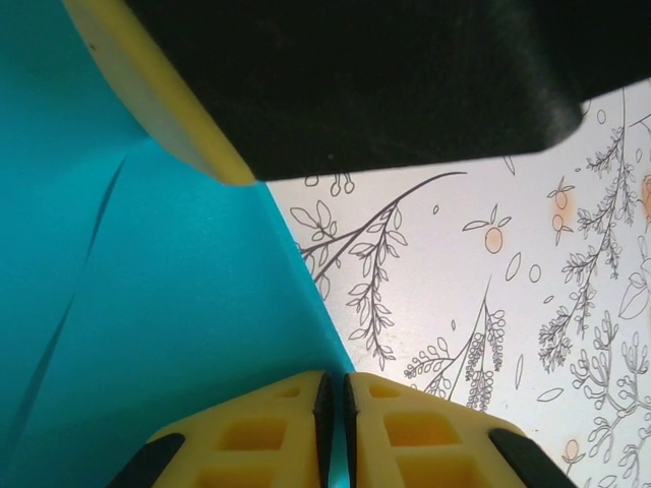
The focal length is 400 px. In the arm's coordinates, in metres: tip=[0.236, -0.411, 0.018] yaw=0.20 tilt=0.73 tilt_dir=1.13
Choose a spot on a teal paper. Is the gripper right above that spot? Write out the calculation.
Teal paper: pixel (159, 297)
Spot straight below the gripper: (332, 387)
Gap right in the picture ≈ -0.038 m
Gap up in the picture ≈ 0.022 m
Picture right, in the arm's axes = (cos(yaw), sin(yaw)) = (cos(0.20), sin(0.20)) = (0.980, 0.199)
Picture up, in the arm's axes = (-sin(yaw), cos(yaw)) = (-0.199, 0.980)
Move = gap right × picture right + gap up × picture up = -0.038 × (0.980, 0.199) + 0.022 × (-0.199, 0.980) = (-0.042, 0.014) m
New position = tip + move = (0.236, -0.411) + (-0.042, 0.014) = (0.194, -0.397) m
Length of the move = √((-0.042)² + 0.014²) = 0.044 m
Lined up (within 0.02 m)? 0.044 ≥ 0.02, so no
